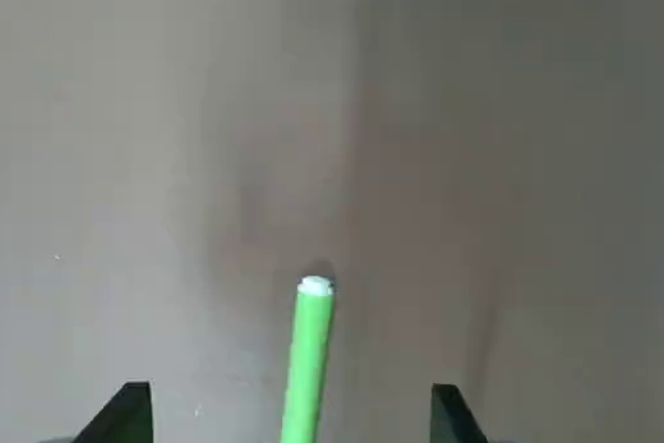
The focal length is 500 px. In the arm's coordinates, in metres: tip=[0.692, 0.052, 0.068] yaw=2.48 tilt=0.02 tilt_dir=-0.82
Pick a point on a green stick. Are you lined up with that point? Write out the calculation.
Green stick: at (305, 390)
Going straight down, the gripper lands at: (302, 346)
Gap right in the image ≈ 0.001 m
Gap up in the image ≈ -0.019 m
Image right, in the arm's axes = (cos(yaw), sin(yaw)) = (cos(2.48), sin(2.48)) = (-0.789, 0.614)
Image up, in the arm's axes = (-sin(yaw), cos(yaw)) = (-0.614, -0.789)
Move = gap right * image right + gap up * image up = 0.001 * (-0.789, 0.614) + (-0.019) * (-0.614, -0.789) = (0.011, 0.016) m
Goal = tip + move = (0.692, 0.052) + (0.011, 0.016) = (0.703, 0.068) m
Length of the move = sqrt(0.011^2 + 0.016^2) = 0.019 m
Lined up (within 0.02 m)? 0.019 < 0.02, so yes
